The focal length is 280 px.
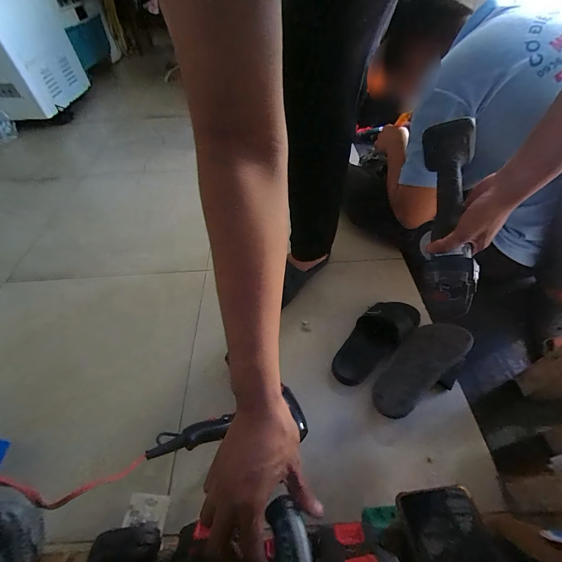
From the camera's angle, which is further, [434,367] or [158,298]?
[158,298]

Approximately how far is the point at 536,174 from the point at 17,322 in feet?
4.413

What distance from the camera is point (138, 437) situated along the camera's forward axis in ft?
1.842

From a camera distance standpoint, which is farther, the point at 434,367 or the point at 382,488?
the point at 434,367

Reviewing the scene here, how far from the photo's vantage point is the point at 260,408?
28.5 cm

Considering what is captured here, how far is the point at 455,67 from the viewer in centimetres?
60.7

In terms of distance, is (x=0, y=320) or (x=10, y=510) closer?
(x=10, y=510)

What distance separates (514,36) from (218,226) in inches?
28.60

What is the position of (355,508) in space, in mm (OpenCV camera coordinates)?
(134, 407, 498)

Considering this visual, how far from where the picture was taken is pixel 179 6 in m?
0.206

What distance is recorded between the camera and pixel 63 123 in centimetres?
154.7

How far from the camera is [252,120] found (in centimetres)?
24.9

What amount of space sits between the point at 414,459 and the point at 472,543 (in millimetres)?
163

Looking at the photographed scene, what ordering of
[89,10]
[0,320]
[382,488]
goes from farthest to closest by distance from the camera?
[89,10] → [0,320] → [382,488]

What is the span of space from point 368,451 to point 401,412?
0.335 feet

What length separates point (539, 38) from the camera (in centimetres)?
53.6

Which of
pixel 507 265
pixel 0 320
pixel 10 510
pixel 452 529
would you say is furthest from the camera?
pixel 0 320

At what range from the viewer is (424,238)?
0.537 m

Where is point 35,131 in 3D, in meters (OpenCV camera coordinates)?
(-1.269, -0.772, 1.503)

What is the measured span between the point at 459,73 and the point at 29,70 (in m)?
2.006

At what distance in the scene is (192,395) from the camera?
0.635m

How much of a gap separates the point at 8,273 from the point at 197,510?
36.15 inches

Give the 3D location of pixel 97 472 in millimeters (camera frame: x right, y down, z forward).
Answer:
(-329, 343, 509)
